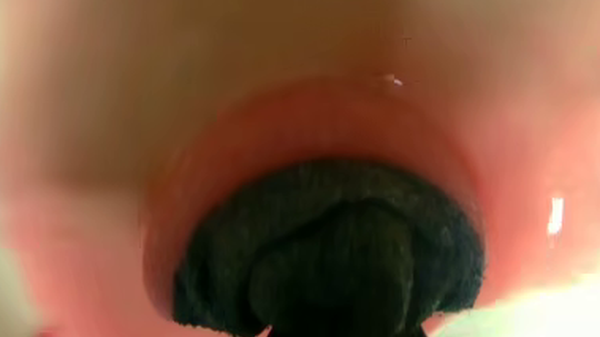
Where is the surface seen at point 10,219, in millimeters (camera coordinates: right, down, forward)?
(-48, 8, 91)

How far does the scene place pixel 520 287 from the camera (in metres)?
0.092

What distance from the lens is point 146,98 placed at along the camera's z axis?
80mm

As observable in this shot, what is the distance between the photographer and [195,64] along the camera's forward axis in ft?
0.252

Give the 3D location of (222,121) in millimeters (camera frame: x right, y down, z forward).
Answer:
(-12, -7, 80)

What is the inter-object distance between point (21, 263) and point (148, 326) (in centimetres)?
2.6

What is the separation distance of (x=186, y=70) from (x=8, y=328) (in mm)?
62

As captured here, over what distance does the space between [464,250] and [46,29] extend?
0.071 m

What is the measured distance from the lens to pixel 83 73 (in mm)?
79

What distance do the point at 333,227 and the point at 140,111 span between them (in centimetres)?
3.5

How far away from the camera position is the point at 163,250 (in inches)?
3.55

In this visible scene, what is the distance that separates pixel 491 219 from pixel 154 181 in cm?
5.6

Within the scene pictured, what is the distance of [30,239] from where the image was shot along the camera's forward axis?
3.67 inches

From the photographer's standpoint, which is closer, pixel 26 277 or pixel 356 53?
pixel 356 53

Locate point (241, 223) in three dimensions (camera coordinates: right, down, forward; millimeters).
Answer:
(-8, 8, 78)

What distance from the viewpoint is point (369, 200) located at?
2.91 inches

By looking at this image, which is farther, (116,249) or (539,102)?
(116,249)

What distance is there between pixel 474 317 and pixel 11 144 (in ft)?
0.279

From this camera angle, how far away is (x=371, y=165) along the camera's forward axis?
76mm

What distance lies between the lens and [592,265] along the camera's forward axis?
0.289ft

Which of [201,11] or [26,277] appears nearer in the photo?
[201,11]
